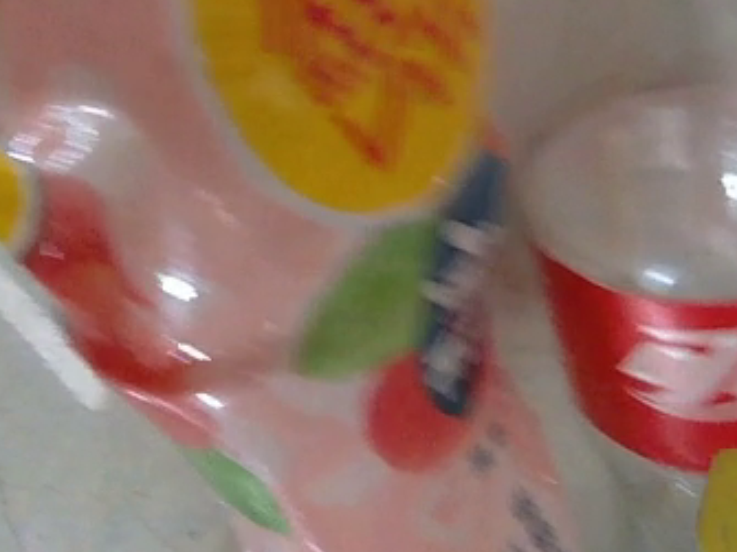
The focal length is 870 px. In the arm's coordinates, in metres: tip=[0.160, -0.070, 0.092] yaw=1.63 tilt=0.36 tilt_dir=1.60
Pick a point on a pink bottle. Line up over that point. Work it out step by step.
Pink bottle: at (282, 192)
Where the gripper would land: (257, 413)
Gap right in the picture ≈ 0.002 m
Gap up in the picture ≈ 0.033 m
Picture right, in the arm's axes = (cos(yaw), sin(yaw)) = (cos(1.63), sin(1.63)) = (-0.059, 0.998)
Picture up, in the arm's axes = (-sin(yaw), cos(yaw)) = (-0.998, -0.059)
Move = gap right · picture right + gap up · picture up = 0.002 · (-0.059, 0.998) + 0.033 · (-0.998, -0.059) = (-0.033, 0.000) m
New position = tip + move = (0.160, -0.070) + (-0.033, 0.000) = (0.127, -0.070) m
Distance to move = √((-0.033)² + 0.000²) = 0.033 m
Lined up before moving (within 0.02 m)? 0.033 ≥ 0.02, so no
